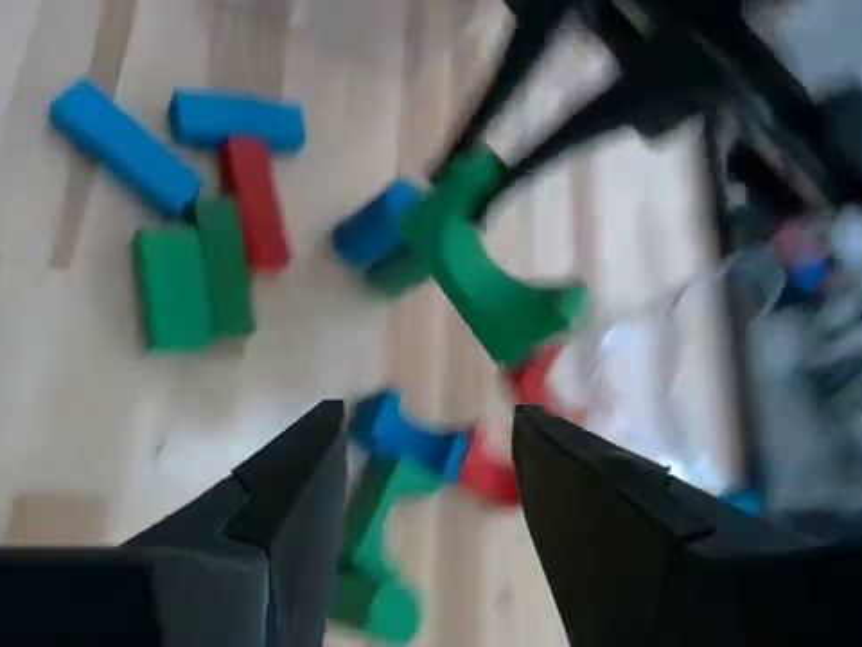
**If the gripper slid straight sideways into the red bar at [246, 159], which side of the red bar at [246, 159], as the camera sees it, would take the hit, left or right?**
right

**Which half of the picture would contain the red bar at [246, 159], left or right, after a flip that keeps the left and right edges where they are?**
left

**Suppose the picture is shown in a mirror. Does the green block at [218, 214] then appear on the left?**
no

